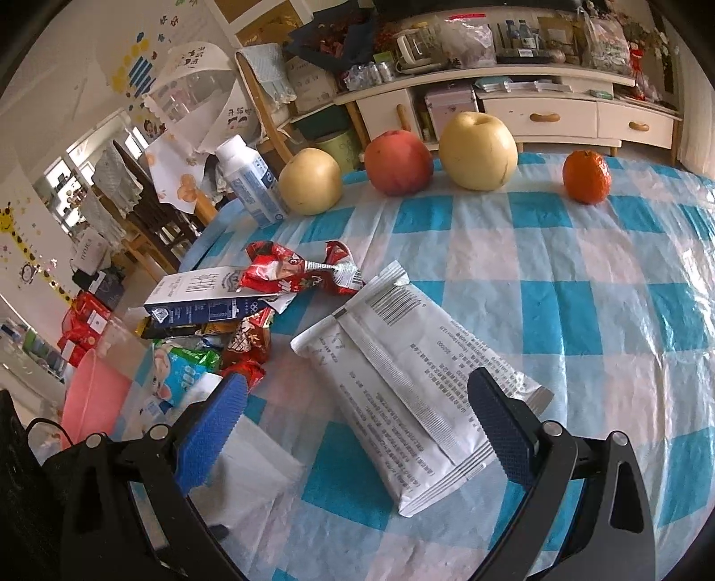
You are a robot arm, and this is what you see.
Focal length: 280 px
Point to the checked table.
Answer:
[581, 313]
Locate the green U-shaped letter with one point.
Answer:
not in this picture
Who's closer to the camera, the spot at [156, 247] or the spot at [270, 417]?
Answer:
the spot at [270, 417]
